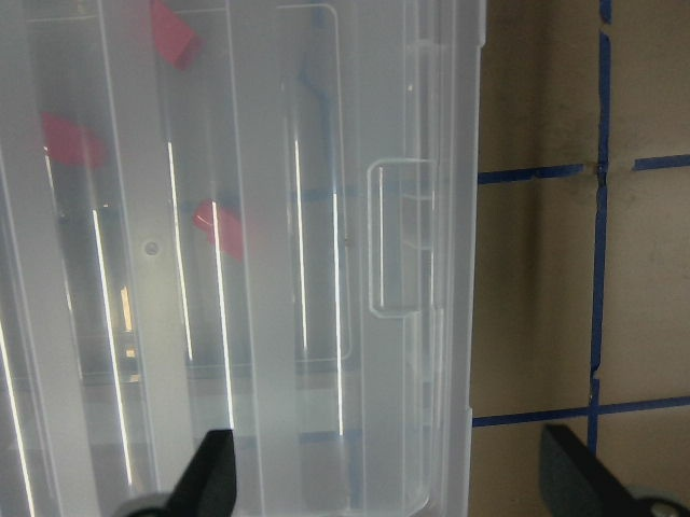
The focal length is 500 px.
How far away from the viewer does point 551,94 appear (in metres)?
0.43

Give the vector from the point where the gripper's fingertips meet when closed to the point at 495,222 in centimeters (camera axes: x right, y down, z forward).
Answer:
(12.0, -9.0, 29.2)

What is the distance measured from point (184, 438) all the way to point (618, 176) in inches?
16.28

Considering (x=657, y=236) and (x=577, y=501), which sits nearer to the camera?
(x=577, y=501)

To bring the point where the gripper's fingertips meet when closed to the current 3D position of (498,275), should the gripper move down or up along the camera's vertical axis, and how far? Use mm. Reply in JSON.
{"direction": "up", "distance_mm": 41}

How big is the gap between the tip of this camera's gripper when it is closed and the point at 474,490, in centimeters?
41.5

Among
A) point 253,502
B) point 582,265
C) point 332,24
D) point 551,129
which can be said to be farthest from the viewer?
point 582,265

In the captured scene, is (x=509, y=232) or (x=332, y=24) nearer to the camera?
(x=332, y=24)

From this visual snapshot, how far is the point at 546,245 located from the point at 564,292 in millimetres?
51

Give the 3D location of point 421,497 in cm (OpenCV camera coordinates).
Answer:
(4.4, 15.2, 31.3)

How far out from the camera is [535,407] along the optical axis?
49.5 centimetres

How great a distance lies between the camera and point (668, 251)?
1.522ft

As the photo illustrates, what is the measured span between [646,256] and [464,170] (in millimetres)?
291

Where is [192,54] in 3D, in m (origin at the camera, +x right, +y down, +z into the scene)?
(-0.090, -0.114, 0.283)

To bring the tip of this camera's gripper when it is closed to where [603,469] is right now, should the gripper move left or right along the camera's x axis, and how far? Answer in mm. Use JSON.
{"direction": "right", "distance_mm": 50}

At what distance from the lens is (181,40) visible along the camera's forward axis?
0.921 ft

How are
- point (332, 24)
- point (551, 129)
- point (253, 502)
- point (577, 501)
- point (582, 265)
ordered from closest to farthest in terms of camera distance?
point (577, 501) → point (332, 24) → point (253, 502) → point (551, 129) → point (582, 265)

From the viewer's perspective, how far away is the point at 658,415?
50.2 centimetres

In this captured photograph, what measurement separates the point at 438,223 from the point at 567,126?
0.23 metres

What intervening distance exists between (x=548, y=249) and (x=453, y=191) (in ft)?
0.74

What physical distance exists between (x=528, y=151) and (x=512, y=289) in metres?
0.13

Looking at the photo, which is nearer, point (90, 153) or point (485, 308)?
point (90, 153)

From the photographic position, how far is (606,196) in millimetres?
450

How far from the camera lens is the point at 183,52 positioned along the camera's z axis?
282 millimetres

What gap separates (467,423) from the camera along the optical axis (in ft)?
1.00

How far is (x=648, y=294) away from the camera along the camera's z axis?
47.3 centimetres

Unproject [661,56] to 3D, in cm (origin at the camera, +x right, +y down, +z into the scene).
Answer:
(26.6, -17.1, 42.5)
